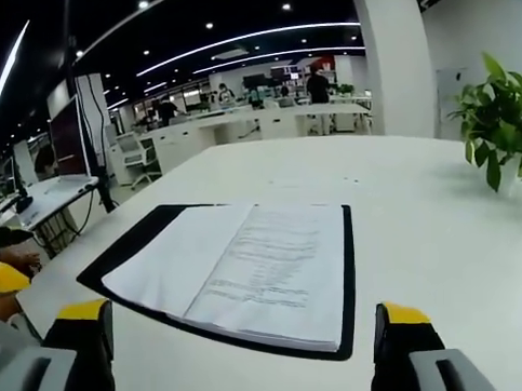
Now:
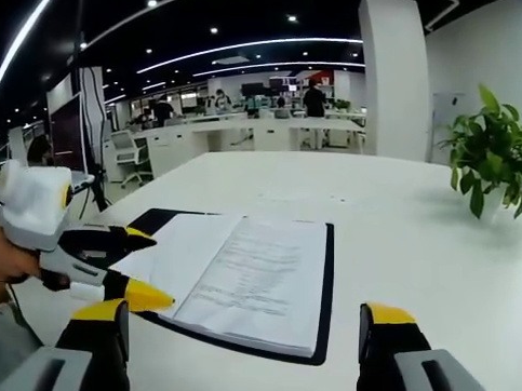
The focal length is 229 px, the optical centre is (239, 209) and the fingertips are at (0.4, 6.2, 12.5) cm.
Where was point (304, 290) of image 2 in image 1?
[324, 277]
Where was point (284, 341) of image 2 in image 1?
[306, 336]
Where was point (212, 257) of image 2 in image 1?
[223, 250]
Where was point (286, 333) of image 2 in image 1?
[308, 326]
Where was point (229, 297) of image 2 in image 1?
[244, 291]
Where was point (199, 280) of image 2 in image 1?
[210, 275]
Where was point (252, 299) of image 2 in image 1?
[268, 291]
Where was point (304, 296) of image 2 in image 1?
[325, 284]
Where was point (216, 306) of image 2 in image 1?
[230, 301]
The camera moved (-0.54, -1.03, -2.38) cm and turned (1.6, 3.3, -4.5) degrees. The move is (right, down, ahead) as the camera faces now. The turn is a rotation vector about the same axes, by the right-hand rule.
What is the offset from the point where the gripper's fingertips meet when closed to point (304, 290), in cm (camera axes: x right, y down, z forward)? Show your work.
Match in image 1: (324, 277)
Lens distortion: small
With the camera's turn undone = (324, 277) rotated by (-1.6, -3.3, 4.5) degrees = (304, 289)
Shift in y = 289 - 290 = -1 px, too small to triangulate
Depth ≈ 29.4 cm
Right of the camera ≈ 9.0 cm
Down from the camera ≈ 11.2 cm
Offset = (right, down, depth) - fingertips = (9.0, 11.2, 29.4) - (0.4, 6.2, 12.5) = (8.6, 5.0, 16.9) cm
Between the fingers? no
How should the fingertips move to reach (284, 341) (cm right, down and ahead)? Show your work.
Match in image 1: (306, 336)
Lens distortion: too large to triangulate
Depth ≈ 22.2 cm
Right of the camera ≈ 5.1 cm
Down from the camera ≈ 14.9 cm
Offset = (right, down, depth) - fingertips = (5.1, 14.9, 22.2) - (0.4, 6.2, 12.5) = (4.7, 8.7, 9.7) cm
Between the fingers? no
